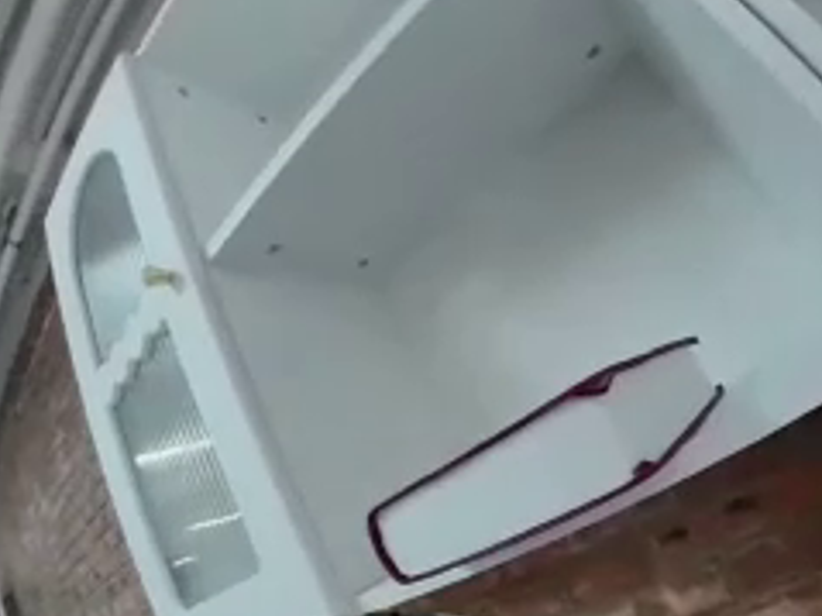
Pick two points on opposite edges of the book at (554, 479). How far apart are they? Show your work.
Real size ~ 4.8 cm
Opposite edges: (519, 421), (579, 518)
Size in pixels = sqrt((579 - 519)**2 + (518 - 421)**2) = 114 px
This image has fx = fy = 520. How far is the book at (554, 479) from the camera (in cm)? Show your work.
Distance from the camera = focal length * real size / size in pixels = 520 * 4.8 / 114 = 21.9 cm
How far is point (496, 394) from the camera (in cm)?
54.0
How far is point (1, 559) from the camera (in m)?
2.267
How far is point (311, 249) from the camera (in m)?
0.497
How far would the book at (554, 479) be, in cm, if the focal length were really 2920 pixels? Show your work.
Distance from the camera = focal length * real size / size in pixels = 2920 * 4.8 / 114 = 122.9 cm
